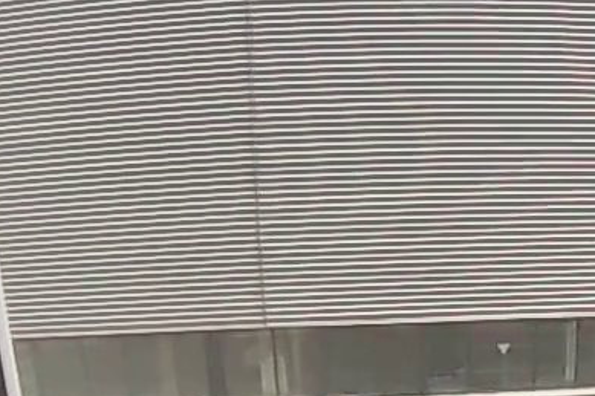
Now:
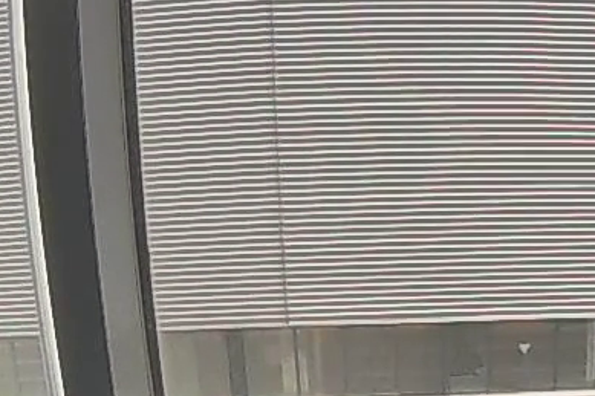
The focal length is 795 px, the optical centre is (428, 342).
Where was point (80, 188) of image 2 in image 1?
out of view
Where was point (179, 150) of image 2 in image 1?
[10, 164]
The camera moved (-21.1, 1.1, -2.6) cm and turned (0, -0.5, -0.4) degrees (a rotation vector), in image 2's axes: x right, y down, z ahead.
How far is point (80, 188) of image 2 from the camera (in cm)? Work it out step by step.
Match in image 1: out of view, so can't triangulate
Depth by eye: about 82.2 cm
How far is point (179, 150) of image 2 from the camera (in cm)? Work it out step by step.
Match in image 1: (10, 164)
Lens distortion: too large to triangulate
Depth by eye: about 96.8 cm
